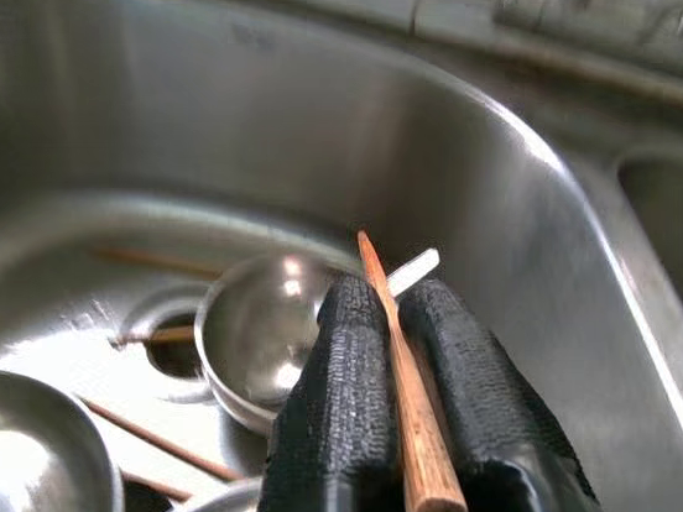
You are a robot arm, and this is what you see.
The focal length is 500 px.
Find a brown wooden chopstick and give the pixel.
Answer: (x=412, y=421)
